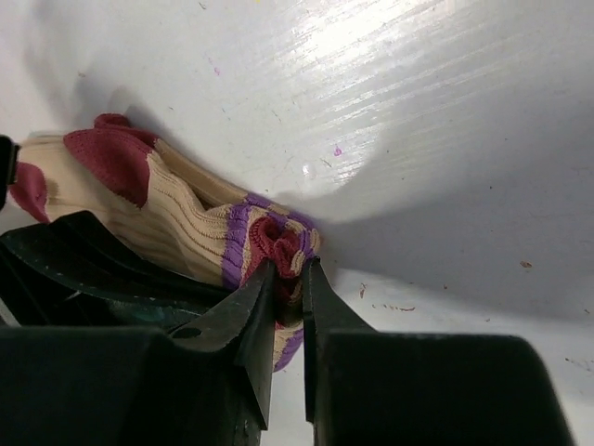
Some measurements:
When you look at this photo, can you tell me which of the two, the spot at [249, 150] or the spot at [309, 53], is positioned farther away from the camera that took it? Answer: the spot at [249, 150]
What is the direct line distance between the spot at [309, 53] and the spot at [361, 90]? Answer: roughly 0.8 in
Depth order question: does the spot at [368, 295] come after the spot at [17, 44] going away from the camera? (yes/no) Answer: no
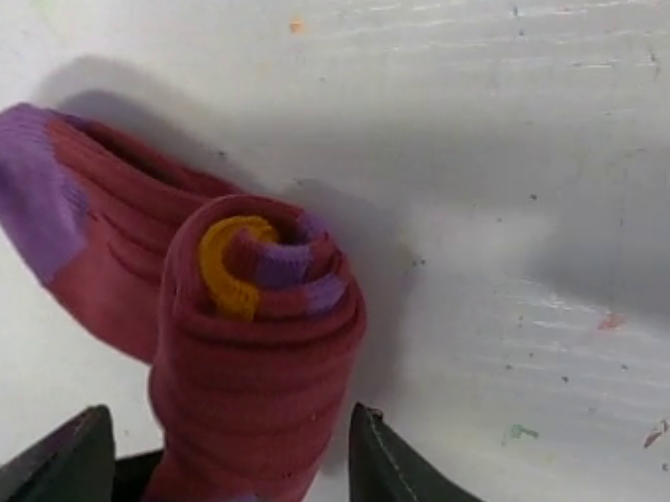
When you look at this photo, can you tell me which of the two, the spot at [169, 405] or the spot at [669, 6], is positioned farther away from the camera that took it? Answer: the spot at [169, 405]
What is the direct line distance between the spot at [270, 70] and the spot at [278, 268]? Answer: roughly 1.9 in
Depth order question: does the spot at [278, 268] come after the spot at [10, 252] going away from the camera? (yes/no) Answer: no
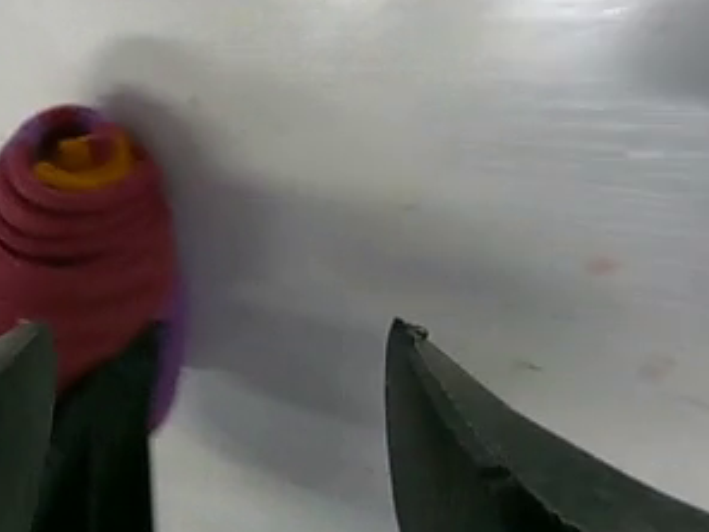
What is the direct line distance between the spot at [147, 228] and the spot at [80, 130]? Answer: roughly 1.2 in
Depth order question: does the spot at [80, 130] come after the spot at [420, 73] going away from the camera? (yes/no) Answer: yes
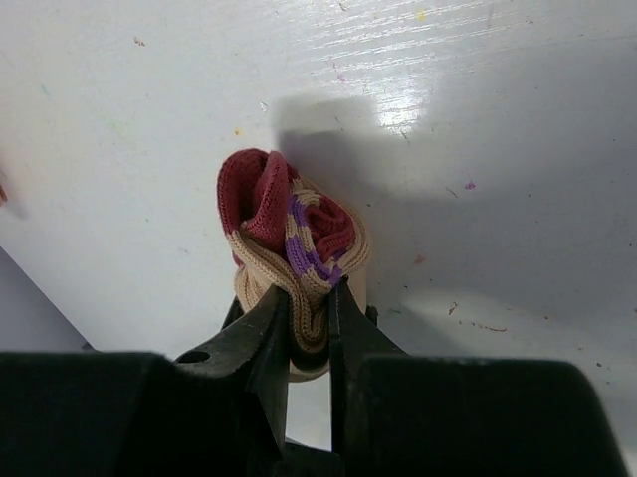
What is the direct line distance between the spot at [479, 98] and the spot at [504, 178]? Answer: roughly 1.0 in
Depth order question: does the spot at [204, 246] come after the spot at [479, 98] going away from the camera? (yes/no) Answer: yes
